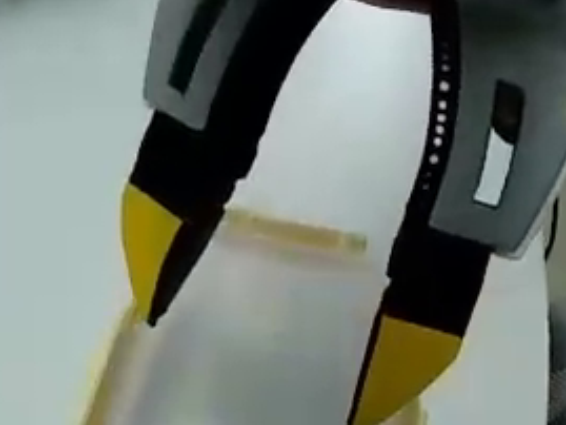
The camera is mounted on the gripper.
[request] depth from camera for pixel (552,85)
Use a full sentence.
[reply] In camera coordinates, pixel (552,85) has a depth of 7.6 centimetres.
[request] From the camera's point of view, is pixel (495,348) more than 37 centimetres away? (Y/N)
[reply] N
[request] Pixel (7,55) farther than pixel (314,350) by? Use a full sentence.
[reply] The depth offset of pixel (7,55) relative to pixel (314,350) is 16.7 centimetres.
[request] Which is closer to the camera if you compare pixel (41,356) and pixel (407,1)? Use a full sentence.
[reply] Of pixel (407,1) and pixel (41,356), the one nearer the lens is pixel (407,1).
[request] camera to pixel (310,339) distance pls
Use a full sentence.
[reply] Pixel (310,339) has a depth from the camera of 23.3 centimetres.
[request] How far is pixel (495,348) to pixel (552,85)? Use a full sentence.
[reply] Going straight from pixel (495,348) to pixel (552,85) covers 21.1 centimetres.
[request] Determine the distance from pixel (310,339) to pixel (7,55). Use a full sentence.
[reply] The distance separating pixel (310,339) and pixel (7,55) is roughly 42.7 centimetres.
